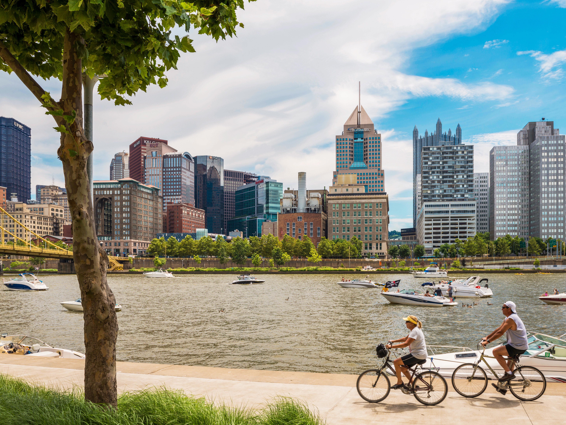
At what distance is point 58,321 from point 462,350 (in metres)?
29.7

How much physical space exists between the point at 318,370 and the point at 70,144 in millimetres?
14961

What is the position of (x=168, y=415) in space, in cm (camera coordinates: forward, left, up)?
(631, 164, -290)

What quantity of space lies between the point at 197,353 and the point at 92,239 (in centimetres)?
1717

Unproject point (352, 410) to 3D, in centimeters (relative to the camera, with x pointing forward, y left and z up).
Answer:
(910, -143, -407)

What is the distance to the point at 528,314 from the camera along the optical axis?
120 feet

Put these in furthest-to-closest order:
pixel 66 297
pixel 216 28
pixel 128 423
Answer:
pixel 66 297, pixel 216 28, pixel 128 423

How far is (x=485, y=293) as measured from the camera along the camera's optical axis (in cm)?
5239

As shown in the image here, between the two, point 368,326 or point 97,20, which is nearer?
point 97,20

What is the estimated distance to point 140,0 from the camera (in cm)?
544

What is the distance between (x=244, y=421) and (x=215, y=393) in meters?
3.62

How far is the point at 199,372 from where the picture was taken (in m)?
12.8

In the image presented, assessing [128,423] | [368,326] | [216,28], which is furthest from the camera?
[368,326]

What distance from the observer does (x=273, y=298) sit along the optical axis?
172 feet

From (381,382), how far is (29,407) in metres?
6.94

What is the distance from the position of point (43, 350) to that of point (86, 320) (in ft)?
49.5

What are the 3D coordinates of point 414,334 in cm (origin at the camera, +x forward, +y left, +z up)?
(1006, -299, -278)

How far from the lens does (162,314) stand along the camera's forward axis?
37531mm

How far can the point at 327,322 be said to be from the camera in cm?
3206

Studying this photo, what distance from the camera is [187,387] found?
10933 millimetres

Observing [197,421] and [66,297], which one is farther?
[66,297]

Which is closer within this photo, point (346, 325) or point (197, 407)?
point (197, 407)

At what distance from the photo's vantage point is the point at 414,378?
32.6 feet
